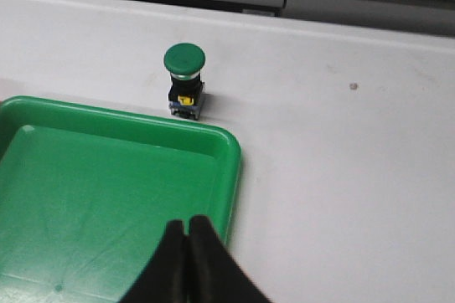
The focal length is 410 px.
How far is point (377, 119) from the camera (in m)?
0.420
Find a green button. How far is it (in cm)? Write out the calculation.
Location: (185, 57)
Opposite edges: (164, 59), (204, 59)
Apparent span = 204 − 164 = 40 px
Real span ≈ 3.6 cm
Distance = focal length × real span ÷ apparent span = 410 × 3.6 ÷ 40 = 36.9 cm
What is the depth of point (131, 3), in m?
0.530
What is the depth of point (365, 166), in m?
0.393
